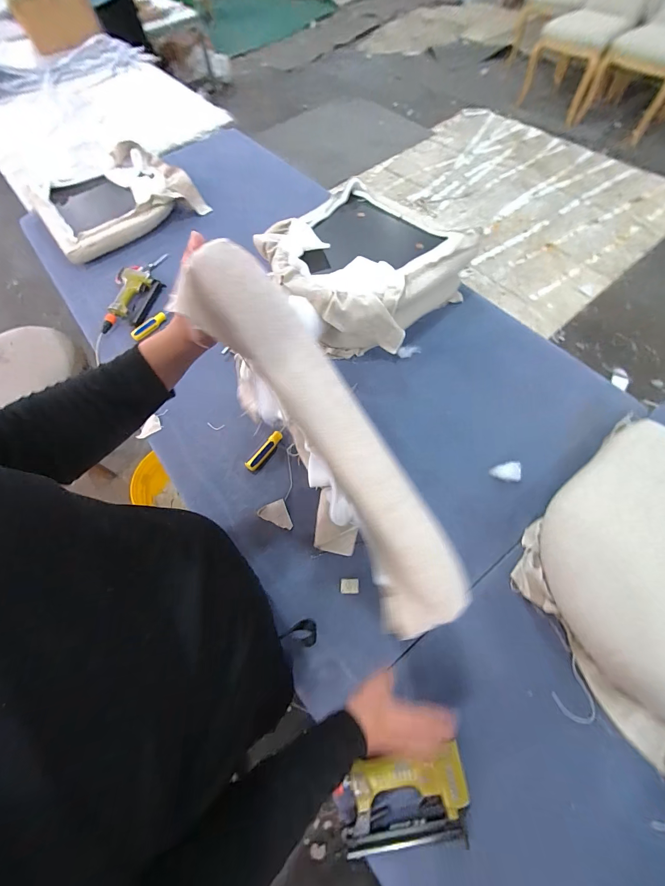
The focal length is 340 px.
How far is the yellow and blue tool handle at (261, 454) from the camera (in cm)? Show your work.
Opposite edges: (282, 433), (248, 471)
True size ≈ 12.1 cm
Size in the image = sqrt((282 - 248)^2 + (471 - 433)^2) = 51 px
Depth = focal length * true size / size in the image = 340 * 12.1 / 51 = 80.7 cm
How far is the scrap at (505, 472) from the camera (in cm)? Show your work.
Opposite edges: (489, 472), (522, 472)
True size ≈ 7.3 cm
Size in the image = 522 - 489 = 33 px
Depth = focal length * true size / size in the image = 340 * 7.3 / 33 = 75.2 cm
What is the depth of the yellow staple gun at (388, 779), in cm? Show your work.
Opposite edges: (342, 828), (469, 805)
True size ≈ 19.4 cm
Size in the image = sqrt((469 - 342)^2 + (828 - 805)^2) = 129 px
Depth = focal length * true size / size in the image = 340 * 19.4 / 129 = 51.1 cm
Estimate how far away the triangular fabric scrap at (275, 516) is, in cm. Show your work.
Opposite edges: (278, 499), (289, 531)
True size ≈ 7.4 cm
Size in the image = sqrt((289 - 278)^2 + (531 - 499)^2) = 34 px
Depth = focal length * true size / size in the image = 340 * 7.4 / 34 = 74.0 cm
